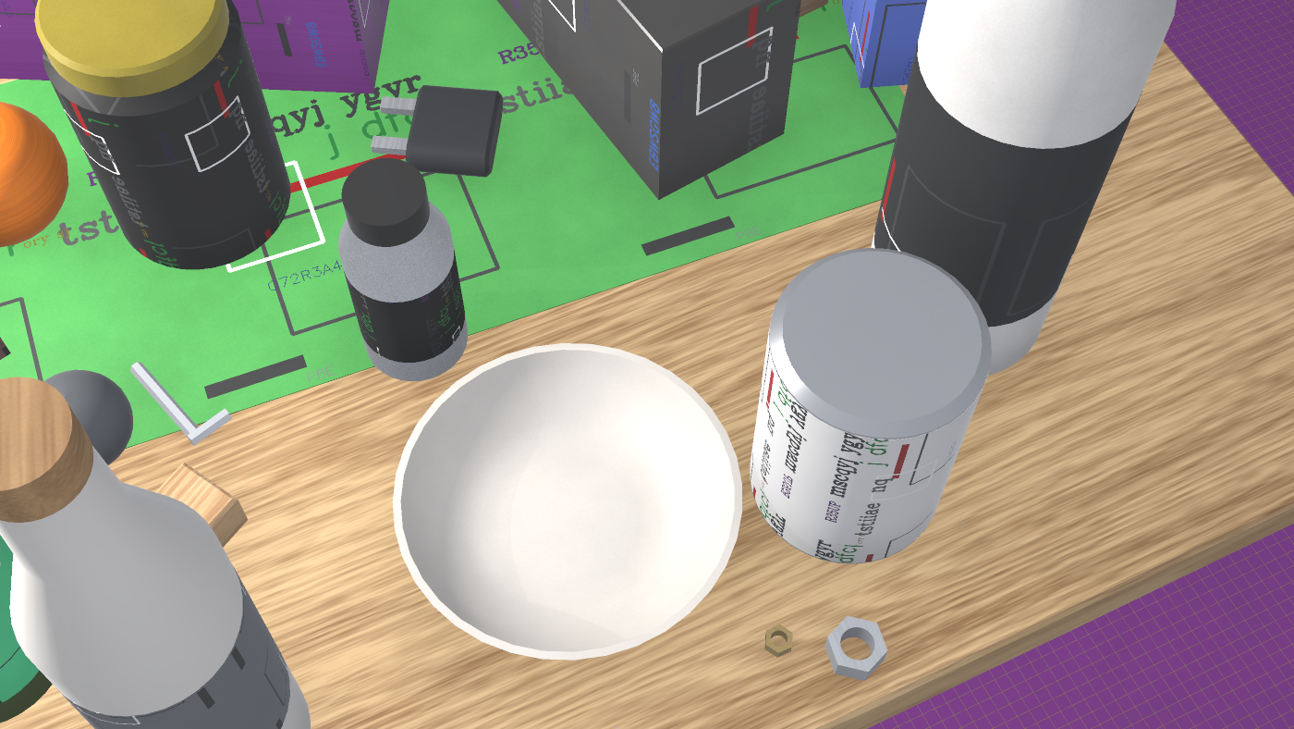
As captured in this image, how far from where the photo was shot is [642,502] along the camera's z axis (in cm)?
61.1

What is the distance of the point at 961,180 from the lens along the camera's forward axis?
0.541 metres

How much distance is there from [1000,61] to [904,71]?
0.228 meters

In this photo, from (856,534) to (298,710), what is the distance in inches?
8.12

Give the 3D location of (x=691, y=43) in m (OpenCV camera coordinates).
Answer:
(0.017, -0.124, 0.612)

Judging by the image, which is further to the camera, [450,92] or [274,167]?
[450,92]

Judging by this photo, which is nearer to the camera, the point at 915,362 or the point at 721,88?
the point at 915,362

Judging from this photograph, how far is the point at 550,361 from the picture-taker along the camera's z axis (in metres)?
0.620

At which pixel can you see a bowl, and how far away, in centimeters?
(567, 501), 61.1 centimeters

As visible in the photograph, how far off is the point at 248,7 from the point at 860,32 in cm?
26.6

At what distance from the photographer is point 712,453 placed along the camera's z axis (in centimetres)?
60.3

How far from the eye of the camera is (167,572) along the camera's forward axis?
1.397 ft

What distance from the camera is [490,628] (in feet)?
1.863

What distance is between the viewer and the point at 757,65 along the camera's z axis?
0.650m

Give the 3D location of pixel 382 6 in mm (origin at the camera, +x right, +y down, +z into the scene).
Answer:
(-121, -163, 726)

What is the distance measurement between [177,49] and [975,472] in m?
0.338

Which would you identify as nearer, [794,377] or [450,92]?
[794,377]

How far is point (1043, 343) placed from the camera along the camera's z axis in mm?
653
